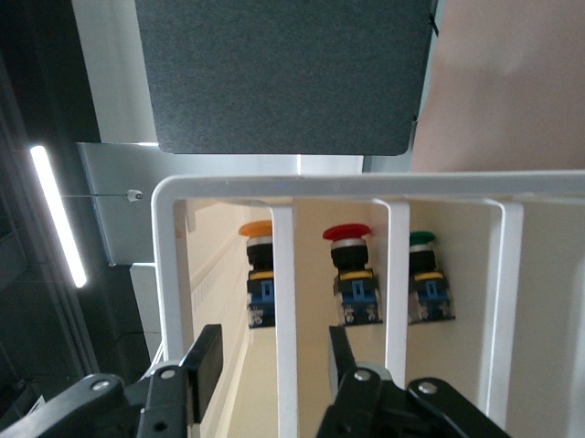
Say the depth of the white bar at x=284, y=301.
8.1 in

What is the Euclidean distance between the white bar at x=284, y=301 and the orange-capped button at x=258, y=273?
2.0 in

Give me the range from the camera to the orange-capped button at x=258, y=273.
9.8 in

Depth to the spot at pixel x=260, y=177, please.
7.6 in

The spot at pixel x=260, y=177 to the spot at pixel x=435, y=274, how far?
7.2 in

